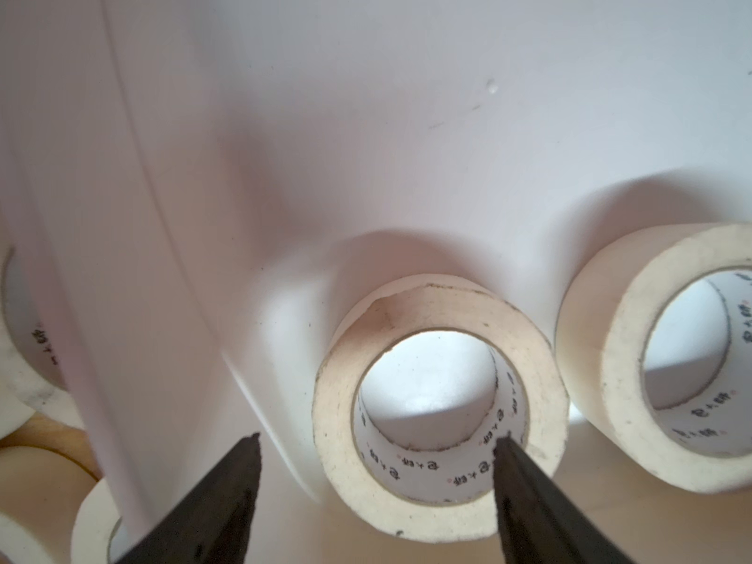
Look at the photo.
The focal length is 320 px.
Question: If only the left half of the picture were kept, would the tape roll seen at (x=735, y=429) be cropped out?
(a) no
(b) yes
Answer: b

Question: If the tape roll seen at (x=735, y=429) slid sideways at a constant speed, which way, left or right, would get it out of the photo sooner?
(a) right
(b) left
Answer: a

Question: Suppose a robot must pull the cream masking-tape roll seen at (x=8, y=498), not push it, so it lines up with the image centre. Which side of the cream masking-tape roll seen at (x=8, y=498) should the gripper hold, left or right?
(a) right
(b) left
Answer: a

